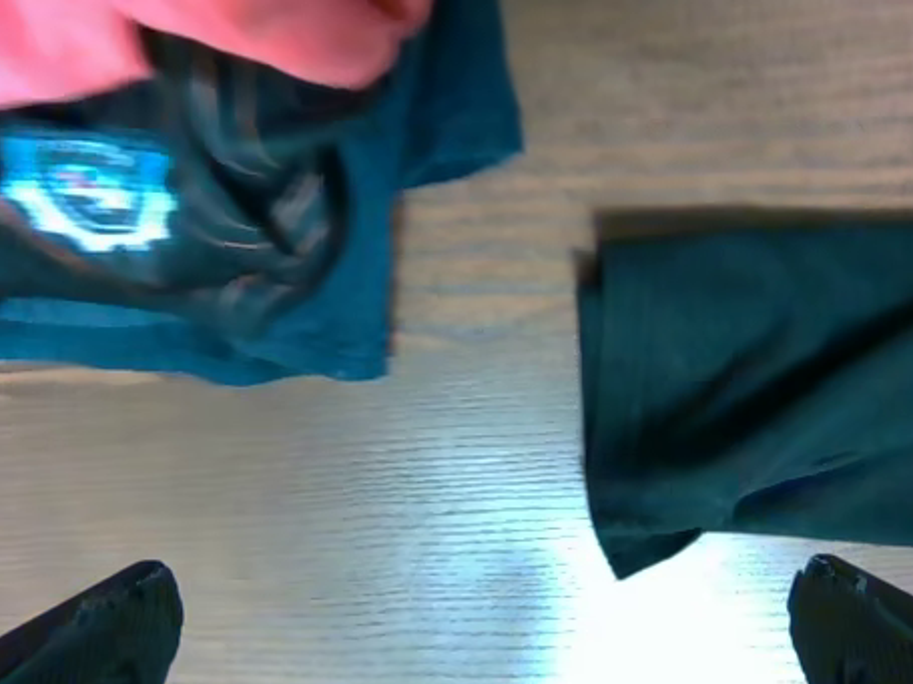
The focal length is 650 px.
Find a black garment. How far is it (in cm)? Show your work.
Position in the image: (853, 374)
Edge pixels: (850, 223), (859, 539)
Span in the image = sqrt((859 - 850)^2 + (539 - 223)^2) = 316 px
Real span ≈ 13.2 cm
Depth = focal length * real span / span in the image = 650 * 13.2 / 316 = 27.2 cm
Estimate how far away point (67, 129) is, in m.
0.19
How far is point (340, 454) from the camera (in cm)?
29.2
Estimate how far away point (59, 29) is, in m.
0.16
